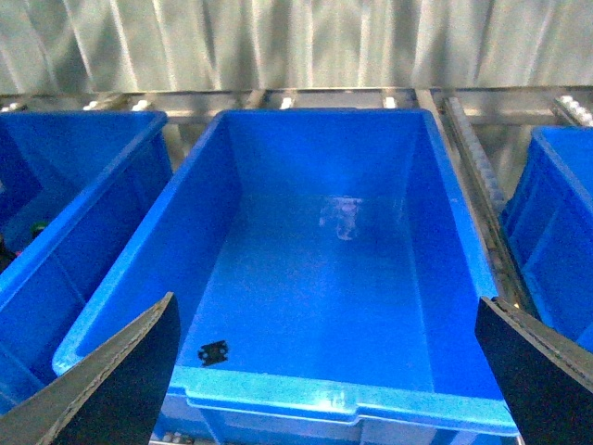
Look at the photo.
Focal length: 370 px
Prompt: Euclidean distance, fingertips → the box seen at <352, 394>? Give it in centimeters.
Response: ~17.2 cm

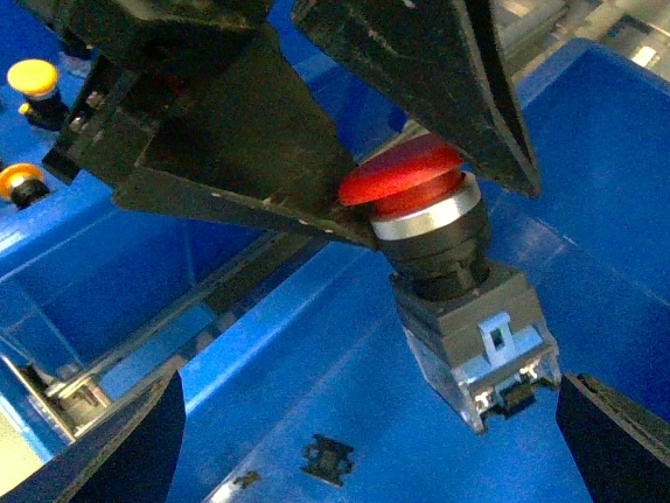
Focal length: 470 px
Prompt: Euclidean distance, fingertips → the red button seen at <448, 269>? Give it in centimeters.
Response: ~3.8 cm

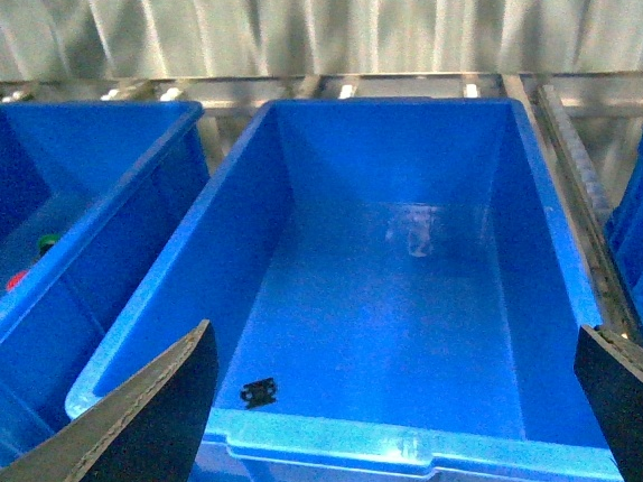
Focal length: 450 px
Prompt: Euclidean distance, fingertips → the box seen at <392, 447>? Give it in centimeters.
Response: ~17.1 cm

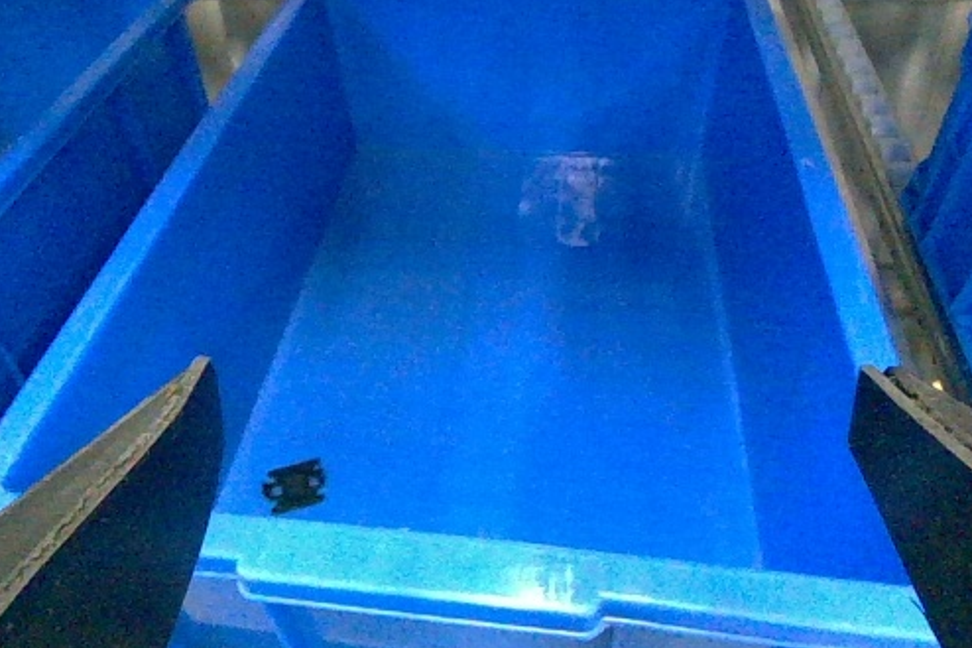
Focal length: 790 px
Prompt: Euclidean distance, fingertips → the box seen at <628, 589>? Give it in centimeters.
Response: ~17.3 cm

